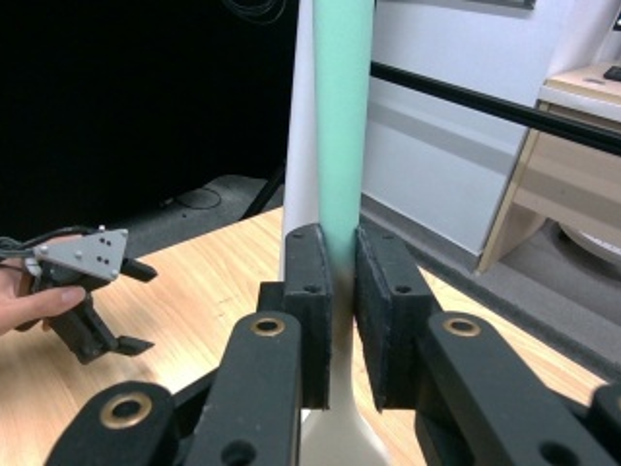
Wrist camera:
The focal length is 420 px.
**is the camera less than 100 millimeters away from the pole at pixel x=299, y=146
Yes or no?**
No.

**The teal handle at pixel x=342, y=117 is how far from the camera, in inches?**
3.3 inches, roughly.

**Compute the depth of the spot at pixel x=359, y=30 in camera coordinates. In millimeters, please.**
Approximately 78 millimeters.

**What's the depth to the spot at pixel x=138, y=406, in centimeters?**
Roughly 5.6 centimeters from the viewpoint.

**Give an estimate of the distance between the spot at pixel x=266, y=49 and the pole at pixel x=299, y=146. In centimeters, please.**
approx 182.8 centimeters

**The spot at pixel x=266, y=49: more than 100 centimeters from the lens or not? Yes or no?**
Yes.

